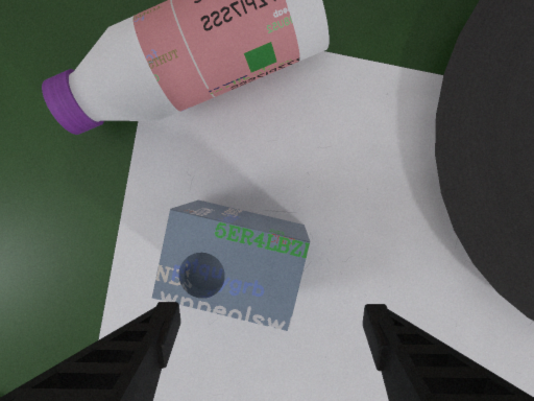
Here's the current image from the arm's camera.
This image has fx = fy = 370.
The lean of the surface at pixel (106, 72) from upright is 67°.
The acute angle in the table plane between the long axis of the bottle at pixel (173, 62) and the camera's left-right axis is 22°.
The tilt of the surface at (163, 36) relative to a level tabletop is 4°.
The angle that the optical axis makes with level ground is 85°.
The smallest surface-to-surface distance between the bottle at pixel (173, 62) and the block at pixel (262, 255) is 45 millimeters.
